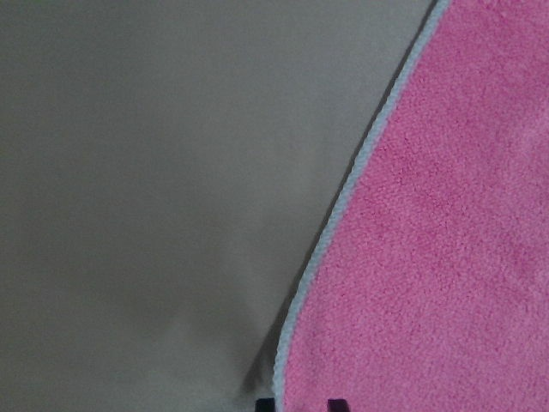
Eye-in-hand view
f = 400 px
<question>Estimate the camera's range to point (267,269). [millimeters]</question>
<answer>171</answer>
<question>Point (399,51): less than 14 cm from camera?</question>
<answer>No</answer>
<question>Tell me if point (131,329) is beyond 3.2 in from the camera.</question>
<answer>Yes</answer>
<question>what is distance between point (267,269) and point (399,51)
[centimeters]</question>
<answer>11.6</answer>
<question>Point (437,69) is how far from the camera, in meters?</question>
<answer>0.188</answer>
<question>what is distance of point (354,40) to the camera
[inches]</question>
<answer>7.0</answer>
